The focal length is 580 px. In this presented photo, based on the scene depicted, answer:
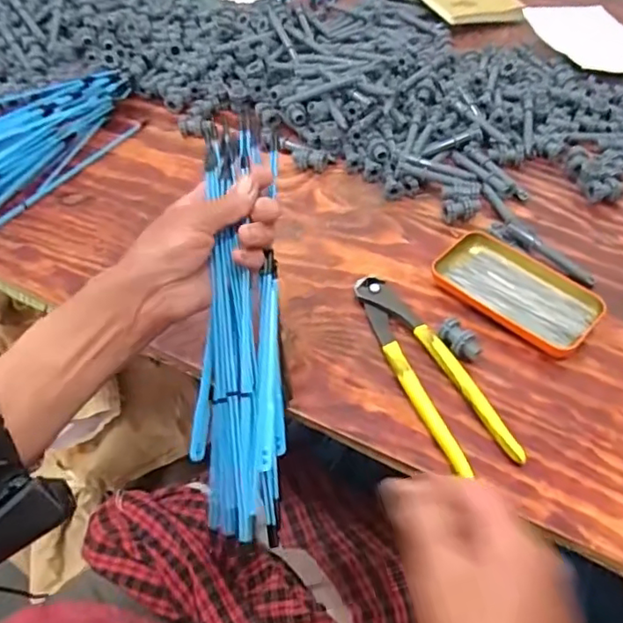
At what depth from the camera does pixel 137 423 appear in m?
0.850

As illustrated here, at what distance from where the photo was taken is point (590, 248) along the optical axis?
0.573 metres

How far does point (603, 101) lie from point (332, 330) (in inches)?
19.20

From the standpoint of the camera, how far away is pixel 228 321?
460mm

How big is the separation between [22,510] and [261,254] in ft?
0.768

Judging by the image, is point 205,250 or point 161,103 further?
point 161,103

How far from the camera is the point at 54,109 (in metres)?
0.719

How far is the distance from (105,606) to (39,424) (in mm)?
249

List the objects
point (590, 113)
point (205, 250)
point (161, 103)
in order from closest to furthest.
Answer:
point (205, 250)
point (590, 113)
point (161, 103)

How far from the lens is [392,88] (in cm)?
73.1

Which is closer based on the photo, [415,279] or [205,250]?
[205,250]

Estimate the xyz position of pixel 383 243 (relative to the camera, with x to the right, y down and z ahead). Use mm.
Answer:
(74, -70, 597)

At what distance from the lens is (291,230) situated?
0.611m

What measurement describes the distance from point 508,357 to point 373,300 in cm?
12.8

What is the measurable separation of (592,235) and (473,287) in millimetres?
157

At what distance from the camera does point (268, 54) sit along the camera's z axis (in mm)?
807

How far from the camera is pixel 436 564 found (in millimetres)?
321

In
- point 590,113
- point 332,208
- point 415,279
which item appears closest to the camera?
point 415,279

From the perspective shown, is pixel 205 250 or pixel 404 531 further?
pixel 205 250

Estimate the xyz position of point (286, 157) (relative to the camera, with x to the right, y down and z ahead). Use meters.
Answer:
(-0.029, -0.182, 0.689)

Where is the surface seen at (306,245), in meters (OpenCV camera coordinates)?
(-0.005, -0.068, 0.598)

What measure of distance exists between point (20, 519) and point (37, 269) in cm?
28.8

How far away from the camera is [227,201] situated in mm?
439
